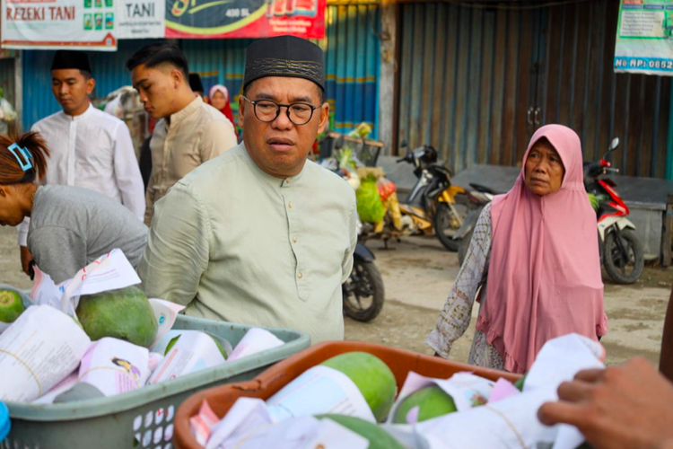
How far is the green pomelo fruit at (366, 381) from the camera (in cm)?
136.1
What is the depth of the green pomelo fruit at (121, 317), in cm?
165.2
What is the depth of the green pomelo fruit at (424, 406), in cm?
127.5
